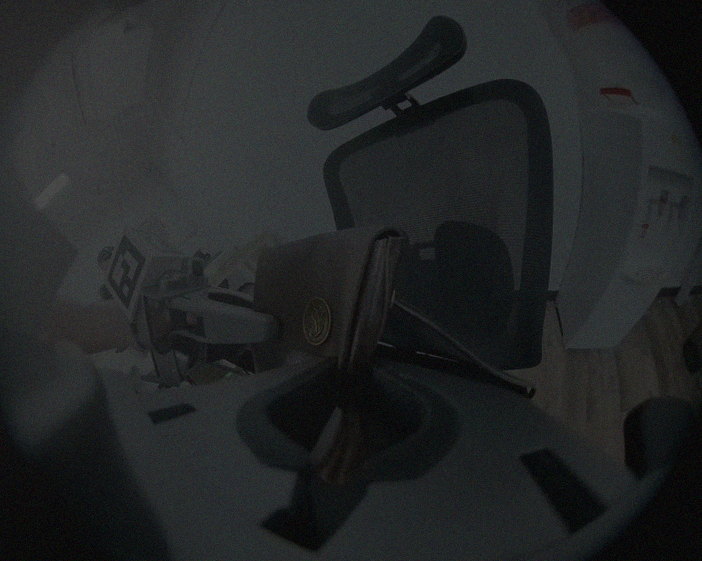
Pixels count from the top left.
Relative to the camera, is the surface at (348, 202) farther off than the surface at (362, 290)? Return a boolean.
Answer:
true
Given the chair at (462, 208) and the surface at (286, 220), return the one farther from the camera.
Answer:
the surface at (286, 220)
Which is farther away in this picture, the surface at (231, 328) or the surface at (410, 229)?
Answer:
the surface at (410, 229)
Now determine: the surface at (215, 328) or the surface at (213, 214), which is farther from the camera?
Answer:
the surface at (213, 214)
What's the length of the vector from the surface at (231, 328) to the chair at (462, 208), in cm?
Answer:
36 centimeters
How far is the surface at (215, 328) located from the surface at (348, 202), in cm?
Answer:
42 centimeters
